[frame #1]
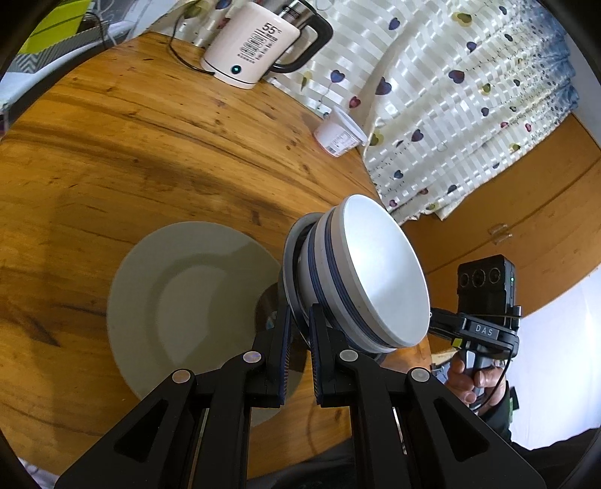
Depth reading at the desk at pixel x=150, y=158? 0.185 m
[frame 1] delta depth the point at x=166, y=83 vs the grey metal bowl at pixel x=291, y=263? 0.109 m
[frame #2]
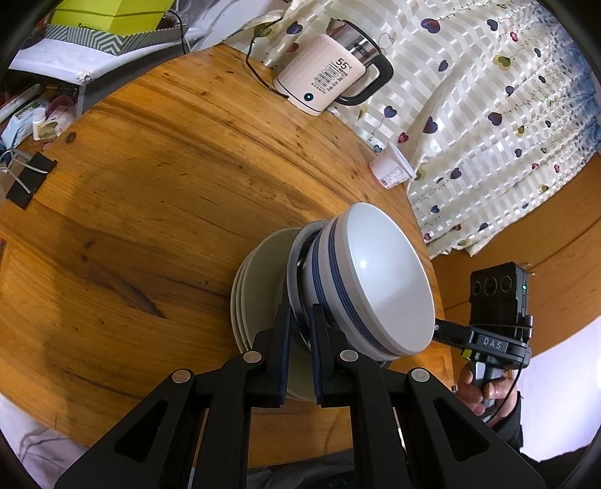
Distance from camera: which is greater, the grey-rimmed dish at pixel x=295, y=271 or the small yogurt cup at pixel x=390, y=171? the small yogurt cup
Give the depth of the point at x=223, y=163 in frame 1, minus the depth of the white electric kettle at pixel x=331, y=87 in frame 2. -0.152 m
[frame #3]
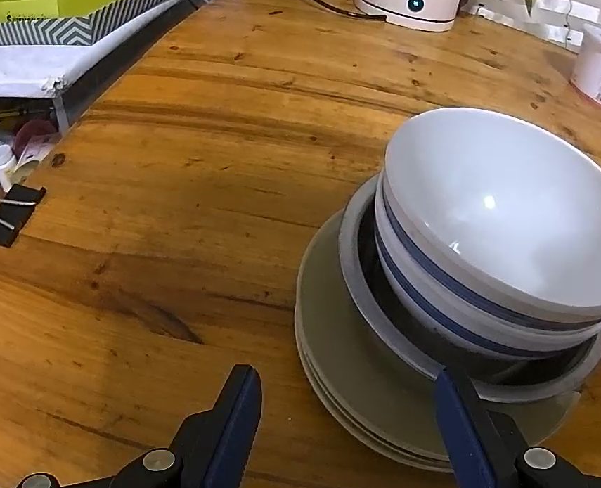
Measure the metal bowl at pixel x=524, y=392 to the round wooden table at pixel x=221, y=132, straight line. 0.263 m
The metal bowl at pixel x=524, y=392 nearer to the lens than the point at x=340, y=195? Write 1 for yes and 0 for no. 1
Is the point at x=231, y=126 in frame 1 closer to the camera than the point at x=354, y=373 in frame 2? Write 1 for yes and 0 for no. 0
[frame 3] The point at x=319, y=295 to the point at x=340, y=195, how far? 0.107 m
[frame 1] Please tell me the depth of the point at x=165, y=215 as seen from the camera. 0.178 m
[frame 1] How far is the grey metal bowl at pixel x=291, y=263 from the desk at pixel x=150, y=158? 0.185 m
